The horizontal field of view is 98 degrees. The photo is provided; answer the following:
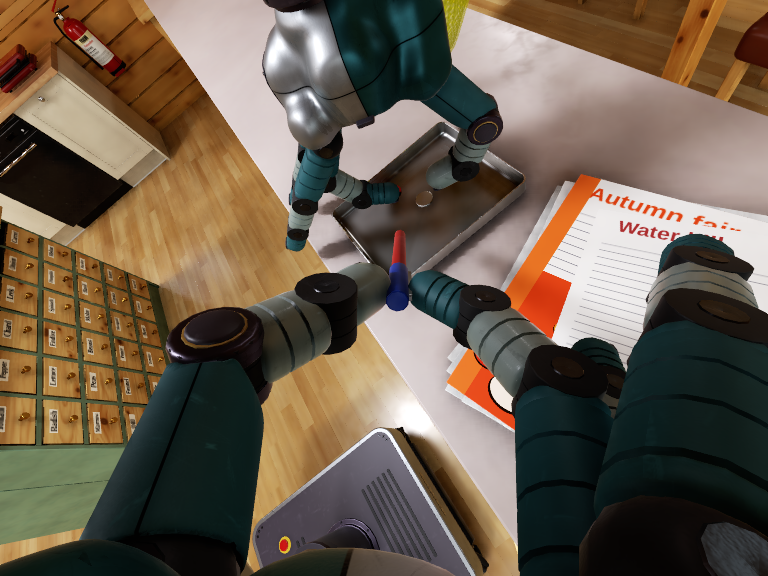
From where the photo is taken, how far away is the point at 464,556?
960mm

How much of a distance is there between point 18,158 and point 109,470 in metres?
2.500

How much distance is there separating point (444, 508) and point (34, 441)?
4.665 ft

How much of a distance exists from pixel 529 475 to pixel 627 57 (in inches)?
94.34

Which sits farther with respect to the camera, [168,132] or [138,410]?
[168,132]

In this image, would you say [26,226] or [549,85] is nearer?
[549,85]

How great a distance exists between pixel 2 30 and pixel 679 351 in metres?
4.147

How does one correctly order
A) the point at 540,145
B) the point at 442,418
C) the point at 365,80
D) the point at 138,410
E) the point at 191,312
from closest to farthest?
the point at 365,80, the point at 442,418, the point at 540,145, the point at 138,410, the point at 191,312

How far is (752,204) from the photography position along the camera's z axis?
1.006ft

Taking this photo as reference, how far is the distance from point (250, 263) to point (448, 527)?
178.5cm

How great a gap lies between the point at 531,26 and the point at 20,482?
3.335 m

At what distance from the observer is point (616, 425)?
7.5 cm

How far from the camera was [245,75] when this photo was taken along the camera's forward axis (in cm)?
75.9

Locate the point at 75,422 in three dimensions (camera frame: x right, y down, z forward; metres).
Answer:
(-1.209, 0.527, 1.314)

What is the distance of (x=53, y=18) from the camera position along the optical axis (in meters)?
2.524

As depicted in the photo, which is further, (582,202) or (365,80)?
(582,202)

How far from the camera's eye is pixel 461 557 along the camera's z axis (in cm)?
96.1

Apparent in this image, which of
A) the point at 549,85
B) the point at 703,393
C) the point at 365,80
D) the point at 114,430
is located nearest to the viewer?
the point at 703,393

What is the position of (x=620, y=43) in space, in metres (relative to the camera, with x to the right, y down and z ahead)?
(1.261, -1.303, 1.788)

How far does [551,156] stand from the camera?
400 mm

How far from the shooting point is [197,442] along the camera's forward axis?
0.089m

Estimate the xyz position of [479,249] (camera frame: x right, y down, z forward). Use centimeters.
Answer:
(11.0, -4.4, 38.7)

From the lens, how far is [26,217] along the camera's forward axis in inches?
109.76
